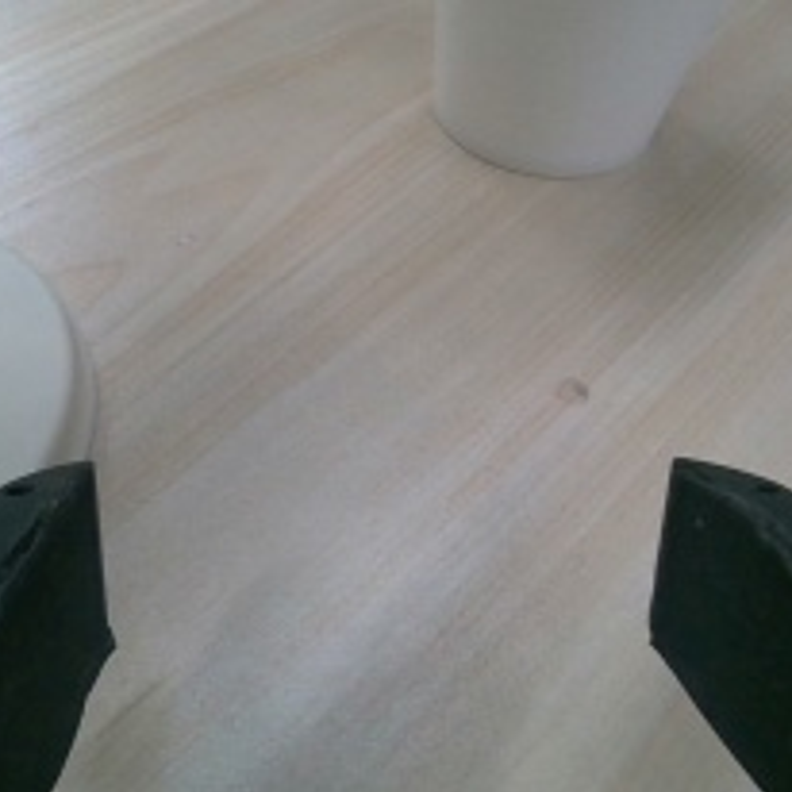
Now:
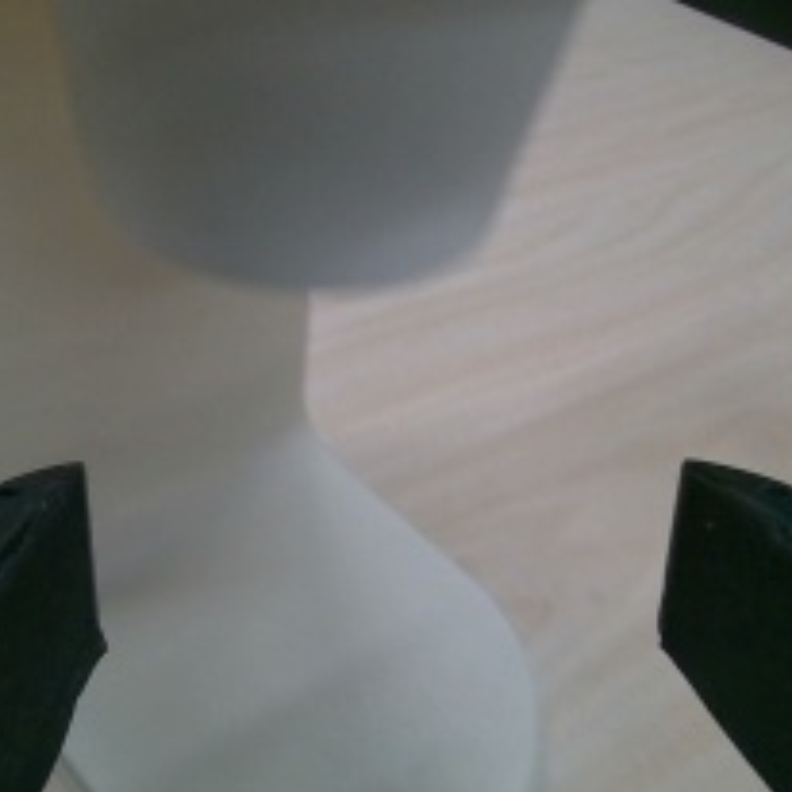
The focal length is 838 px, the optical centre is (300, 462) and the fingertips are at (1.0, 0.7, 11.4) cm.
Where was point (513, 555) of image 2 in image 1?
[84, 217]
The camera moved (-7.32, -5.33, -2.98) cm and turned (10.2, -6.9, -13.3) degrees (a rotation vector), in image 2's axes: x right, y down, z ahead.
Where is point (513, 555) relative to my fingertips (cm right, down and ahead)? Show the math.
In image 1: (84, 217)
Lens distortion: small
Corrected for the turn = (84, 217) rotated by (-10.2, 6.9, 13.3) degrees = (236, 346)
Shift in x = 236 − 513 = -277 px
Pixels from centre = 236 − 300 = -64 px
Depth = (focal length × move right − pixels from centre × move ahead) ÷ shift = (838 × (-7.32) − (-64) × (-2.98)) ÷ (-277) = (-6134.16 − 190.72) ÷ (-277) = -6324.88 ÷ (-277) = 22.8 cm
Right of the camera = (x − centre x) × depth ÷ focal length = (513 − 300) × 22.8 ÷ 838 = 5.8 cm
Down from the camera = (y − centre y) × depth ÷ focal length = (555 − 462) × 22.8 ÷ 838 = 2.5 cm
From the fingertips = (right, down, depth) − fingertips = (5.8, 2.5, 22.8) − (1.0, 0.7, 11.4) = (4.8, 1.8, 11.4) cm
Would closing now pinch that exact spot? no
